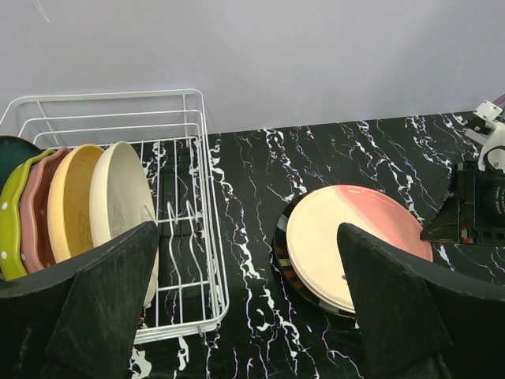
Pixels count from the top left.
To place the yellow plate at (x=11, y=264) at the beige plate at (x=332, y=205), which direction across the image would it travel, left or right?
right
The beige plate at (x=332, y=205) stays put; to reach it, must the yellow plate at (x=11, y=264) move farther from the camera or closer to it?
farther
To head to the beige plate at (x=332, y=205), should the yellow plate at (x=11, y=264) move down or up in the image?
up
